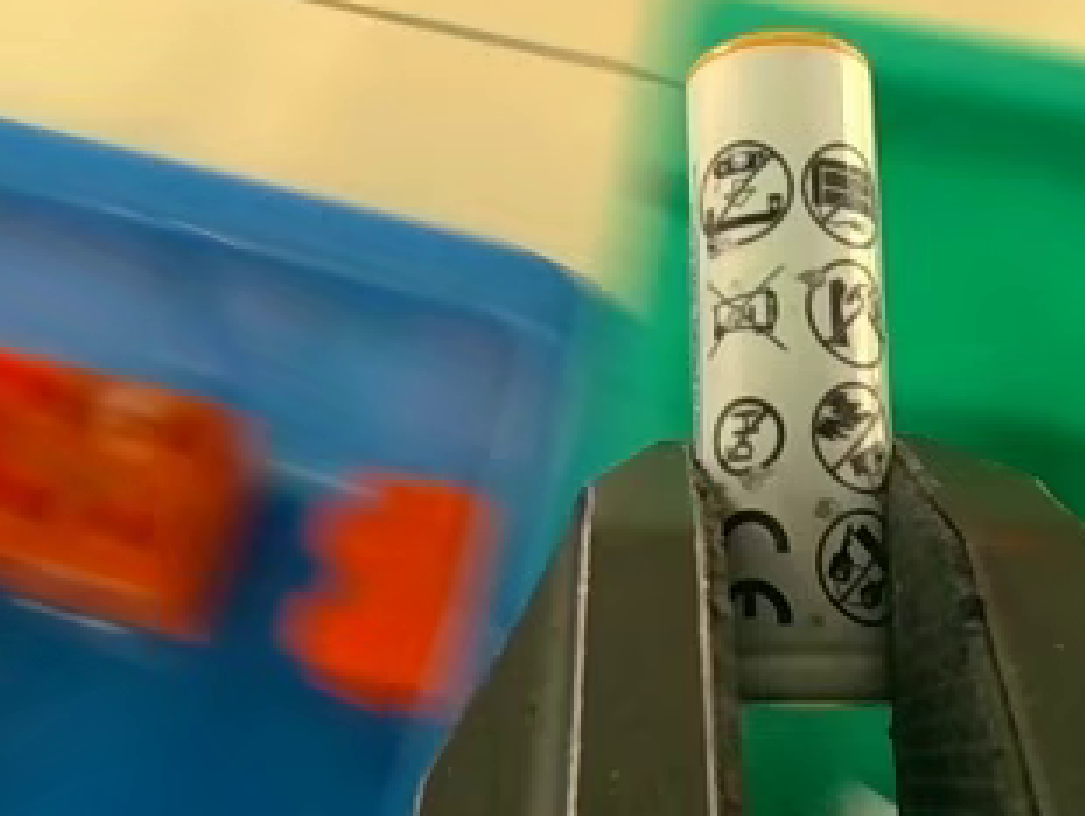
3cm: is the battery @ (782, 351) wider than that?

Nope

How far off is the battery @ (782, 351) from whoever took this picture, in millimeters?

94

